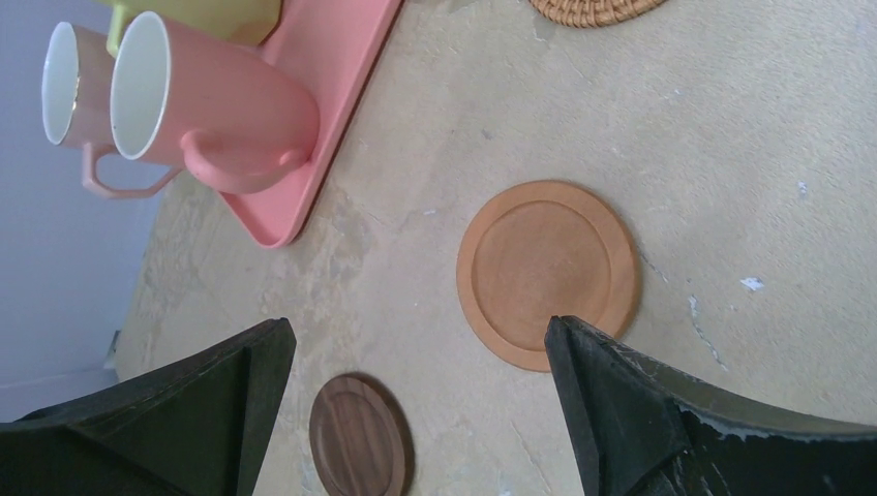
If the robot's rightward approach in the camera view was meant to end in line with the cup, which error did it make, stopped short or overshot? overshot
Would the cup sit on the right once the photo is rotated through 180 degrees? yes
